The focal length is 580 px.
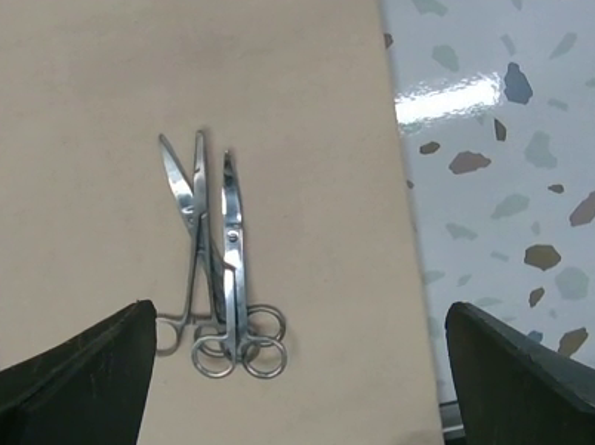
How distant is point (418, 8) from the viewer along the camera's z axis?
0.896 ft

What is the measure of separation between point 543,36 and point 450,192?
0.287ft

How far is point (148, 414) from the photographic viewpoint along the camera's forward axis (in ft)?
1.200

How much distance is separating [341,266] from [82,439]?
9.24 inches

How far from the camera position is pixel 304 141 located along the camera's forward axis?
296 millimetres

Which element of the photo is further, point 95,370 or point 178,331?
point 178,331

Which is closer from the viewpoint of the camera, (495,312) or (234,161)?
(234,161)

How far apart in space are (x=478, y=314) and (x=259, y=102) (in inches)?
7.37

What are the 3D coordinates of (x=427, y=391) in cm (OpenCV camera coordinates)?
(8.1, 10.6, 35.8)

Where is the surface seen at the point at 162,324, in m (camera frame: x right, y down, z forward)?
(-0.079, 0.060, 0.339)

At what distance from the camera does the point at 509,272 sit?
12.99 inches

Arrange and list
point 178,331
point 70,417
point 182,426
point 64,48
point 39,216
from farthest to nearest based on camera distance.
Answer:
1. point 182,426
2. point 178,331
3. point 39,216
4. point 64,48
5. point 70,417

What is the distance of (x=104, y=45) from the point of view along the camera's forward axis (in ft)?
0.906

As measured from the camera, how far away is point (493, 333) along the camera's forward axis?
0.114m

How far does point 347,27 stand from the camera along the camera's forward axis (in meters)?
0.274

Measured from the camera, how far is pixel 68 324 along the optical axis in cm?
33.9

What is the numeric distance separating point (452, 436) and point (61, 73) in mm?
318

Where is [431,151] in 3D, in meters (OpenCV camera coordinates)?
(0.069, -0.036, 0.301)

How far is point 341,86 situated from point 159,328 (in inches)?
6.82

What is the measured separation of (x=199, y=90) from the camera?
0.936 feet

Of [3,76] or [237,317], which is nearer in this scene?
[3,76]

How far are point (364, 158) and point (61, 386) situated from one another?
0.228 metres

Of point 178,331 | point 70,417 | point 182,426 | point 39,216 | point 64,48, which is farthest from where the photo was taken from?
point 182,426
